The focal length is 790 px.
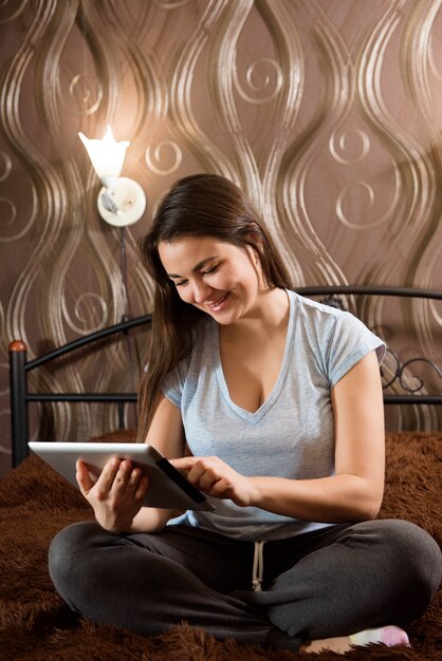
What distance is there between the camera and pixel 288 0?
8.25ft

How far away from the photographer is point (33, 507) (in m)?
2.06

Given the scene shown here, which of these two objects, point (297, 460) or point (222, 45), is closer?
point (297, 460)

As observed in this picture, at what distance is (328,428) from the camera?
141 cm

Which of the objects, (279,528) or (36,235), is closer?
(279,528)

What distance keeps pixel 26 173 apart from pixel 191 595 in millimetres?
1950

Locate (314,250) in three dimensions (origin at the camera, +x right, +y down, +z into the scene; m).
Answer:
(0.30, -0.26, 2.52)

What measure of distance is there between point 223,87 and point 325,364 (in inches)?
57.4

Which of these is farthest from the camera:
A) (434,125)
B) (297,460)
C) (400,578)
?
(434,125)

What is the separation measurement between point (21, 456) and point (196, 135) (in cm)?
125

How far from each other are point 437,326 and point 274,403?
1.15 meters

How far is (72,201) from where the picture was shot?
109 inches

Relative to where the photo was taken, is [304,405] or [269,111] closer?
[304,405]

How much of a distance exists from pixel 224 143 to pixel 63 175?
59 cm

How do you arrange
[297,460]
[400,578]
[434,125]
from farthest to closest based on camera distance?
[434,125] → [297,460] → [400,578]

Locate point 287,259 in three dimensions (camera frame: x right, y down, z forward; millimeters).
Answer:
(213, -230, 2543)

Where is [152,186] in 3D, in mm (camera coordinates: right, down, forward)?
(-232, -491, 2680)

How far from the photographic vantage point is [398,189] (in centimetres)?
243

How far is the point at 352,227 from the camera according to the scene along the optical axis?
248 cm

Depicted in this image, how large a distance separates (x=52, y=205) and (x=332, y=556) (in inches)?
75.0

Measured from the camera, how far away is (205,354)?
1.56 m

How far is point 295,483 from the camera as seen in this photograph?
127cm

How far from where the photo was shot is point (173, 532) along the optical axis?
4.74 feet
